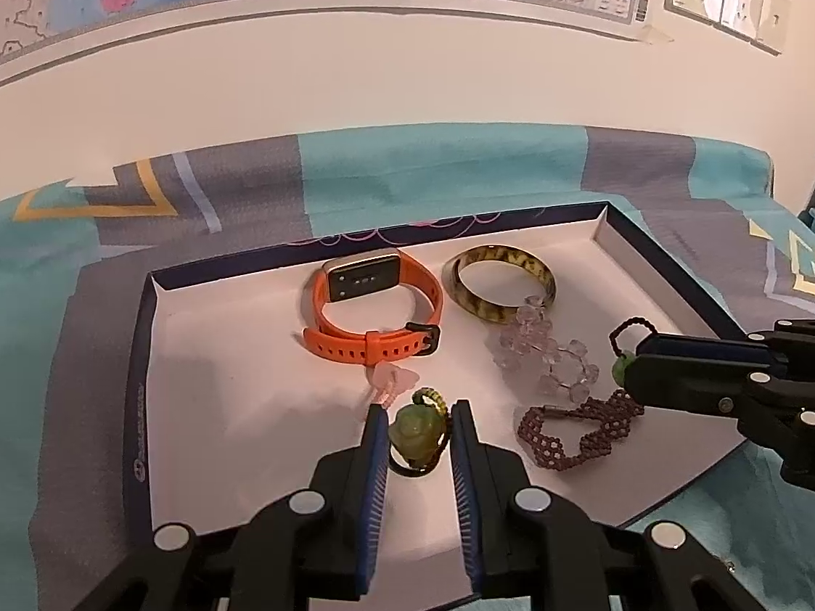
Input: For an observer way out past the orange watch and the green stone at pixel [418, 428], facing the camera, which would be the foreground object, the green stone or the orange watch?
Output: the orange watch
Input: With view-space z negative in front of the camera, would the green stone or the orange watch have a z of smaller magnitude? Answer the orange watch or the green stone.
Output: the green stone
